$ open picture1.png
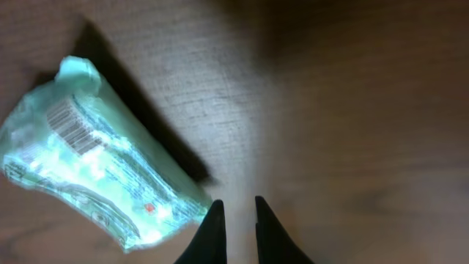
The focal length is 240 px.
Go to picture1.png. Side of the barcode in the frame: left.
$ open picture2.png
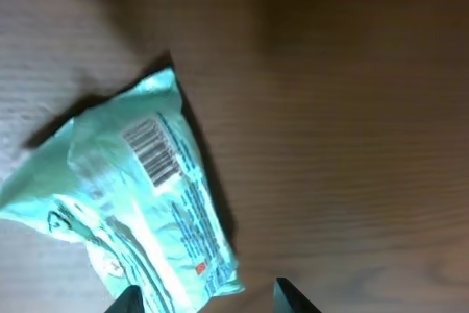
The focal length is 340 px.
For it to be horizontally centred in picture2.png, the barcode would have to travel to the right.
